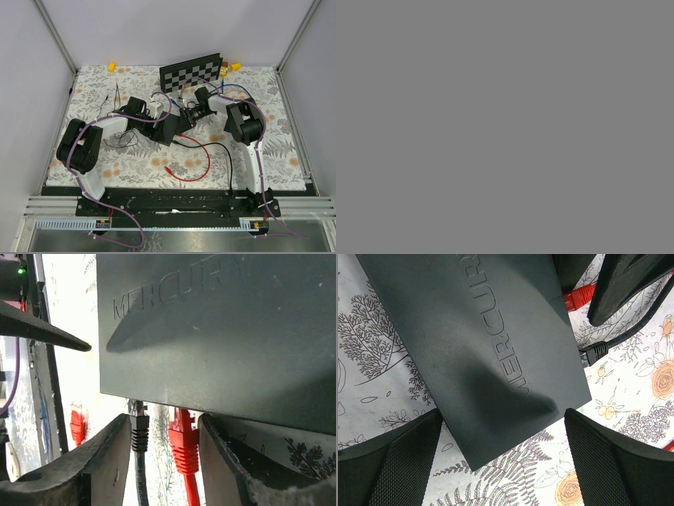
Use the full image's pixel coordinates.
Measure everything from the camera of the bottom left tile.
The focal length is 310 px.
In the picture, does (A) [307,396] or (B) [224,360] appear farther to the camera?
(B) [224,360]

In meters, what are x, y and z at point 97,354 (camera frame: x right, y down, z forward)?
(-0.062, -0.022, 0.269)

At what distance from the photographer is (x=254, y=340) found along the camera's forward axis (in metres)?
0.093

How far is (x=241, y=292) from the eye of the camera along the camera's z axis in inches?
3.82

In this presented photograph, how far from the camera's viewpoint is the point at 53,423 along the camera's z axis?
1.349 ft

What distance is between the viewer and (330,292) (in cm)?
7.4

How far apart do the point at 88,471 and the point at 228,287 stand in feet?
0.232

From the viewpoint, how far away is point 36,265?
1.497 feet

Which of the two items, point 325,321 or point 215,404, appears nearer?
point 325,321

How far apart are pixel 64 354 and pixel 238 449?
29.8cm

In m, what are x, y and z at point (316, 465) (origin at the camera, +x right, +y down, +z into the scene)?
(0.051, 0.029, 0.105)

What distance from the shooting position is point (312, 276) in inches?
3.04

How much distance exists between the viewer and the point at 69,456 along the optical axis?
0.092 meters

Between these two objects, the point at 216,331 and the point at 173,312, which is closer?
the point at 216,331

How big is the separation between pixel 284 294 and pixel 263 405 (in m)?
0.032

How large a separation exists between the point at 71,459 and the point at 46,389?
14.60 inches

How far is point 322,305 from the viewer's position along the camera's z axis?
0.075m
